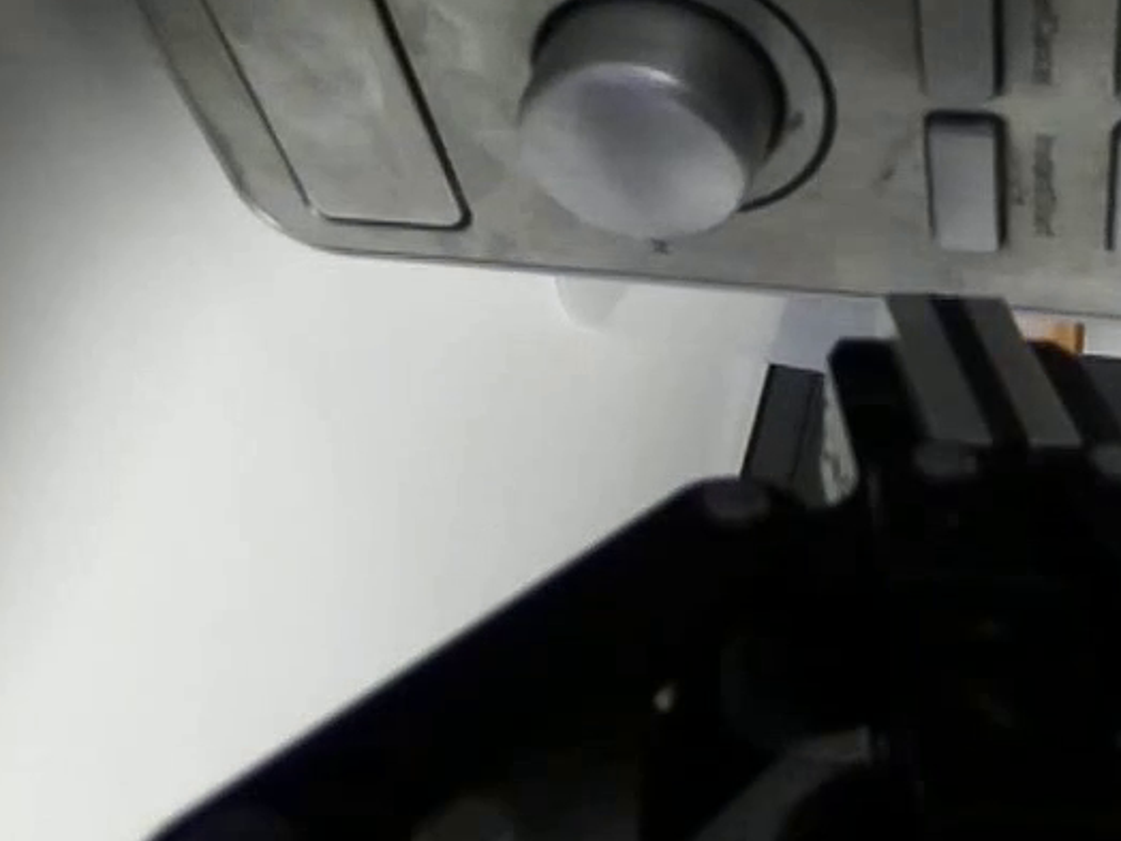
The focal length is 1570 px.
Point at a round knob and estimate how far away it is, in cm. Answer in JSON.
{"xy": [651, 101], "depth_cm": 17.3}
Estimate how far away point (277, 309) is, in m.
0.263
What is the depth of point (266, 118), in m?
0.210
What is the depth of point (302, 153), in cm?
21.3
